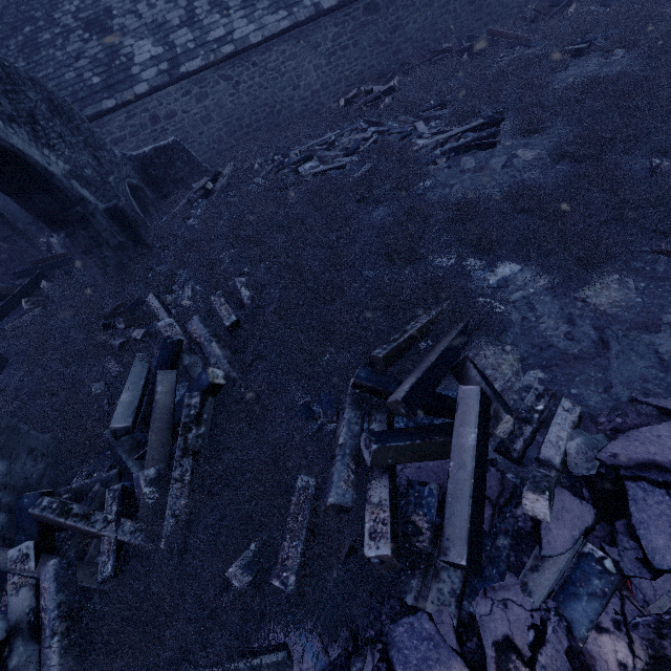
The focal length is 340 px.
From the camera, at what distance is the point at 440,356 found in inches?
122

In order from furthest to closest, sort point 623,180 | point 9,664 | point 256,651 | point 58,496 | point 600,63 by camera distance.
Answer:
1. point 600,63
2. point 623,180
3. point 58,496
4. point 9,664
5. point 256,651

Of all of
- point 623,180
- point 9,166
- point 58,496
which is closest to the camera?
point 58,496

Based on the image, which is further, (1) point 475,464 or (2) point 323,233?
(2) point 323,233

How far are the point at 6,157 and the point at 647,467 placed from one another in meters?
8.65

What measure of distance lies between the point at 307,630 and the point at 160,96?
14419mm

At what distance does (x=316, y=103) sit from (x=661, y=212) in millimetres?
12424

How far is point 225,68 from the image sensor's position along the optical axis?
1124 centimetres

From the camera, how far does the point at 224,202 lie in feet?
27.3

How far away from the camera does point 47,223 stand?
6375 mm

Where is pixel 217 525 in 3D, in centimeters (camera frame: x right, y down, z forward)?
(-92, 149, 262)

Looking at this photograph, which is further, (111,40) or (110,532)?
(111,40)

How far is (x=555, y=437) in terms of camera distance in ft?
8.51

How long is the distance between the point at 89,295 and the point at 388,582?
24.2ft

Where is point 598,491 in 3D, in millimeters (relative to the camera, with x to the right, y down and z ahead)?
(1775, 1052, 2268)

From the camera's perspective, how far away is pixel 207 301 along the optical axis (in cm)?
529

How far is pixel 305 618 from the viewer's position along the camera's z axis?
7.00 ft

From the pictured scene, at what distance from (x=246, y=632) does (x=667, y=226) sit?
553 centimetres

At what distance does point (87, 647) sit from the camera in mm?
2414

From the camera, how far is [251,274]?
17.9 feet

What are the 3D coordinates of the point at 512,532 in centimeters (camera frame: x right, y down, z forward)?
(121, 134, 229)

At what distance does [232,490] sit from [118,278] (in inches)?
245
